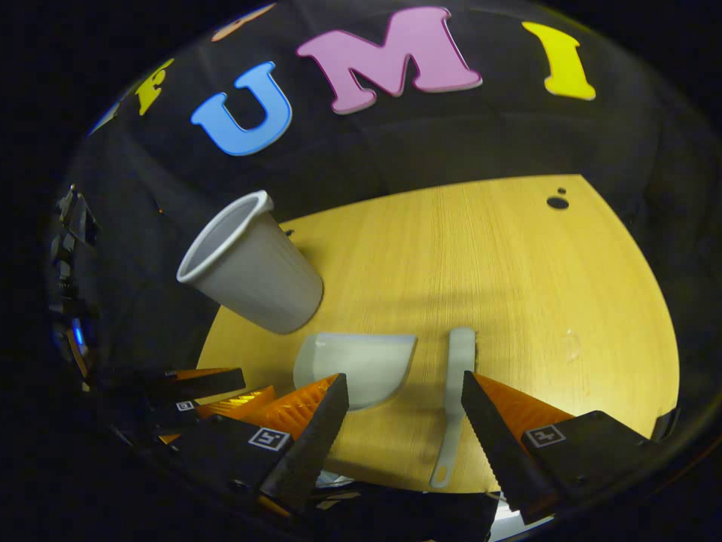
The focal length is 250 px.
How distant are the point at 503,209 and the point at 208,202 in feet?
2.726

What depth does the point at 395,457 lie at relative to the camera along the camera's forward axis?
0.792ft

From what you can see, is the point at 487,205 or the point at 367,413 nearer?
the point at 367,413

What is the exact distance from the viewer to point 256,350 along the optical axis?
48.8 centimetres

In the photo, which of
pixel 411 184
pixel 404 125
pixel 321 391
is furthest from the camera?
pixel 411 184

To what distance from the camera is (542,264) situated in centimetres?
34.2

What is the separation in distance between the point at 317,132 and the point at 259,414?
0.594 meters

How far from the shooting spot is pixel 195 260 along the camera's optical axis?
40.6cm

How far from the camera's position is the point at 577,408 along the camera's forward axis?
0.166 metres

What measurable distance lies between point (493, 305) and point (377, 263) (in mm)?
261

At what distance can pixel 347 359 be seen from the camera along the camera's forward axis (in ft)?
1.260

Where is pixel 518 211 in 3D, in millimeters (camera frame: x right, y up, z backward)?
(355, 159, -450)

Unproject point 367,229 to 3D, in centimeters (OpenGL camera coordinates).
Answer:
(1.5, 12.0, -61.4)

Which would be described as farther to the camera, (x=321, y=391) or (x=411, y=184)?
(x=411, y=184)

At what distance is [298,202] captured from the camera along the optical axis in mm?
703

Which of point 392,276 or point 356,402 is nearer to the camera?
point 356,402

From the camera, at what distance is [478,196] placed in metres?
0.539

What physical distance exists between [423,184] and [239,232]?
0.490m

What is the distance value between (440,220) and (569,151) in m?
0.429

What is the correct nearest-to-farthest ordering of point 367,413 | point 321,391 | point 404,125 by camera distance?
point 321,391 < point 367,413 < point 404,125

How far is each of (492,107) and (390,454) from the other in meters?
0.726

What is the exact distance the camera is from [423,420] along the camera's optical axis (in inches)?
10.58

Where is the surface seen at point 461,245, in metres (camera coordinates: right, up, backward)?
(0.202, 0.061, -0.454)
